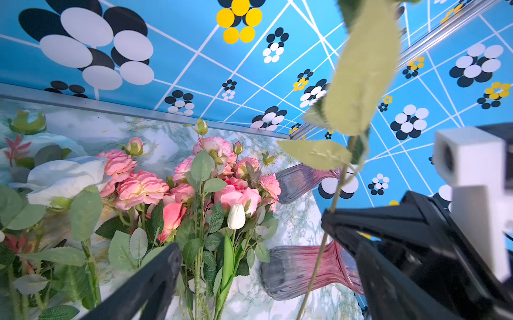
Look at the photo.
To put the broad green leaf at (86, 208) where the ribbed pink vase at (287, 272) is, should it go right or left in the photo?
right
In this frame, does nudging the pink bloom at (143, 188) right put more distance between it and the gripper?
no
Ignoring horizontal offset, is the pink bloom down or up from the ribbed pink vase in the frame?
up
